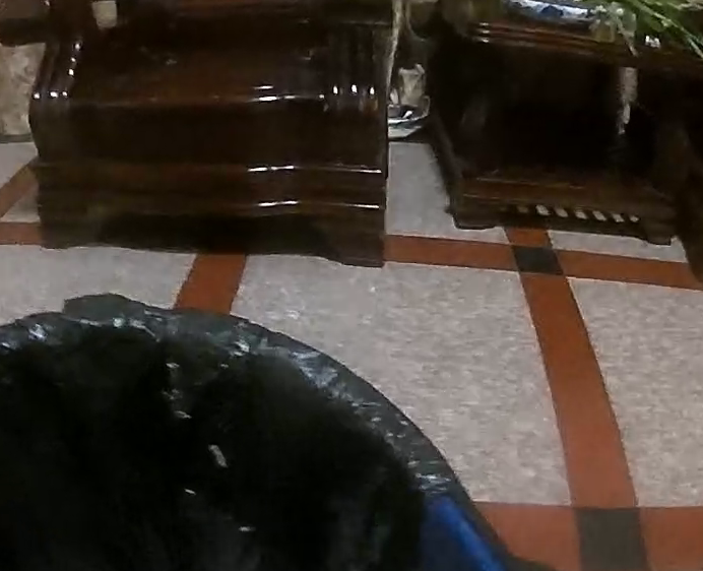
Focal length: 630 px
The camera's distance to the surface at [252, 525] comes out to 0.3 metres.
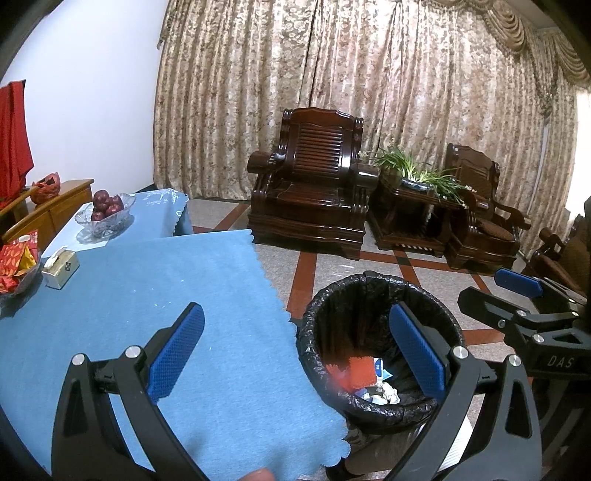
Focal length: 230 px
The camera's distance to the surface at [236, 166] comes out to 2.2 metres.
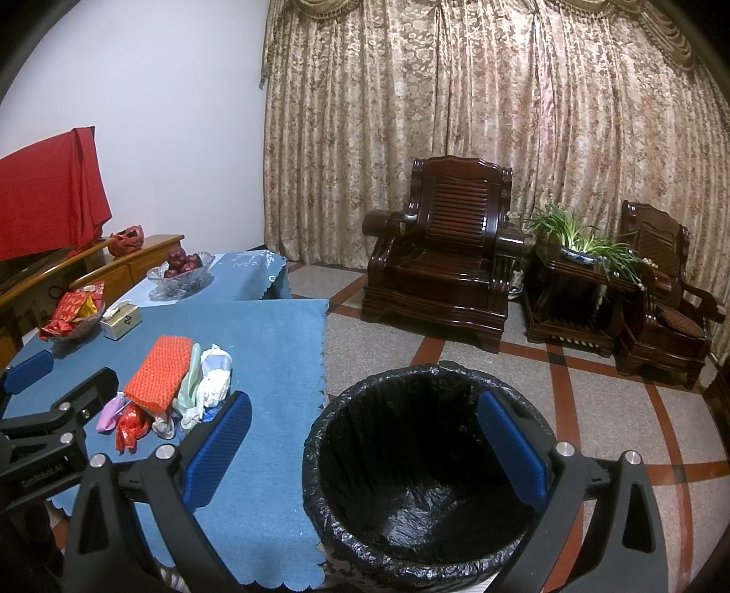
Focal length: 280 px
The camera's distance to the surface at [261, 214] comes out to 2.6 metres.
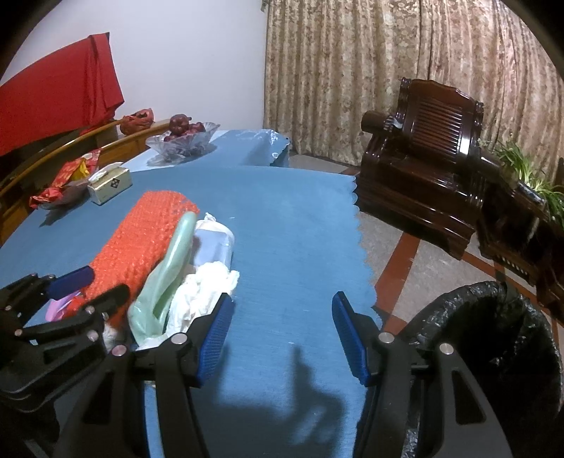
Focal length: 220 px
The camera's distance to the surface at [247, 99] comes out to 2.0 metres.
